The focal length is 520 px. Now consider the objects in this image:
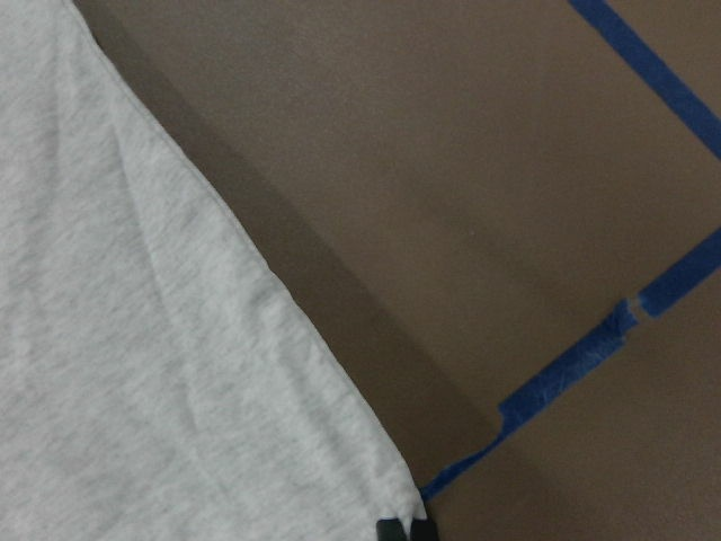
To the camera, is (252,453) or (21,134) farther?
(21,134)

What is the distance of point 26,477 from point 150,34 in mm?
175

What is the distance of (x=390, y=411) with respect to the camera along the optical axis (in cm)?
18.0

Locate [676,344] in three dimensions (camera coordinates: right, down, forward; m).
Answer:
(0.105, 0.025, 0.174)

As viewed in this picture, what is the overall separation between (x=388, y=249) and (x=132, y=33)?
0.137 m

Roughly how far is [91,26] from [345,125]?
0.115 metres

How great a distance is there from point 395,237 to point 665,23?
0.125 m

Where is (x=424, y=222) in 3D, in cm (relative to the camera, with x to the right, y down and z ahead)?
(2.2, -1.7, 18.8)

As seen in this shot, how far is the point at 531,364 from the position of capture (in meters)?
0.177

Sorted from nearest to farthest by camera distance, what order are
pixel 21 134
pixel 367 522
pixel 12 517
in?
pixel 367 522, pixel 12 517, pixel 21 134

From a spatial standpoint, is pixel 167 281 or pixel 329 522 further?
pixel 167 281

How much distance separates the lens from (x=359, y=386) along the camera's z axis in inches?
7.18

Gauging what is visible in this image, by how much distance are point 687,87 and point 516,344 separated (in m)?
0.110

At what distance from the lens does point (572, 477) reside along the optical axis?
171 mm

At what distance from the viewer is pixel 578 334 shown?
177mm

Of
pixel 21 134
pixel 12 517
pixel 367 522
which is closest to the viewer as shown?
pixel 367 522

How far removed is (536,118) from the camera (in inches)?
7.42

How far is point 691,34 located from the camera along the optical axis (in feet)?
0.612

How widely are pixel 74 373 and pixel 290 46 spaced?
147 millimetres

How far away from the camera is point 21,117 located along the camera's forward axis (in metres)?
0.208

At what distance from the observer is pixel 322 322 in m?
0.187

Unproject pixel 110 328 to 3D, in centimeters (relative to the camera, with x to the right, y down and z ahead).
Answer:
(-9.2, 2.2, 19.2)

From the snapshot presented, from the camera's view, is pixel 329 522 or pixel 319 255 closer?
pixel 329 522
